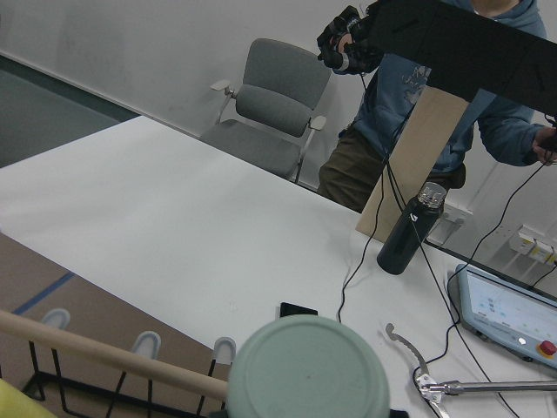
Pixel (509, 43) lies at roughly 2.5 feet from the camera.
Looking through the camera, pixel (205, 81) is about 8.1 feet away.
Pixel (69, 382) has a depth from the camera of 1.4 feet.
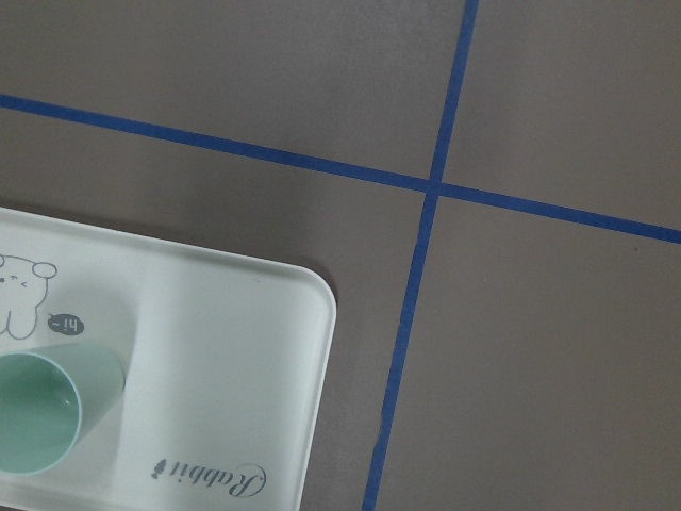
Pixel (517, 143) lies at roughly 1.2 feet from the camera.
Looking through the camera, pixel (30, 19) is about 1.2 feet away.
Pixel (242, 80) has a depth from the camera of 1.2 feet.
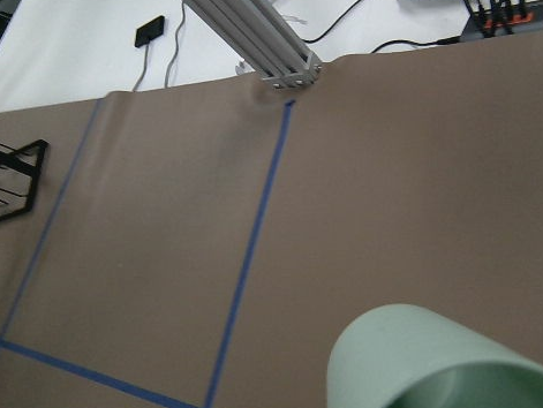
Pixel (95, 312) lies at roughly 1.8 feet from the camera.
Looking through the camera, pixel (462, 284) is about 1.4 feet away.
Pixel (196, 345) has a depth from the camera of 1.6 feet.
